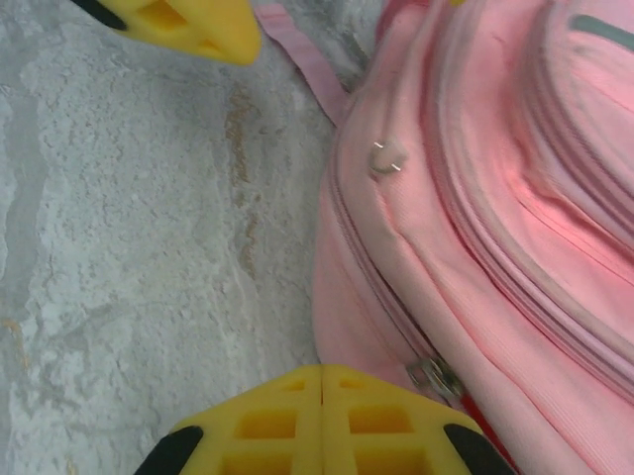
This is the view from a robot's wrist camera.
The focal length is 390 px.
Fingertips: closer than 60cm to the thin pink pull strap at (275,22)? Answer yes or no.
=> yes
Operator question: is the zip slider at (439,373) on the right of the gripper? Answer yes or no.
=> yes
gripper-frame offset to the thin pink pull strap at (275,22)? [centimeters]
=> 3.0cm to the left, then 9.4cm up, then 24.4cm forward
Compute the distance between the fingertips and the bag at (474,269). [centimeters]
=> 5.4cm
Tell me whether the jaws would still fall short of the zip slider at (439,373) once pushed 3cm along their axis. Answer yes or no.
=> no
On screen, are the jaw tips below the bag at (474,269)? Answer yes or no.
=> yes
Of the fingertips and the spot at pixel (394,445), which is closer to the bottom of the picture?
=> the spot at pixel (394,445)
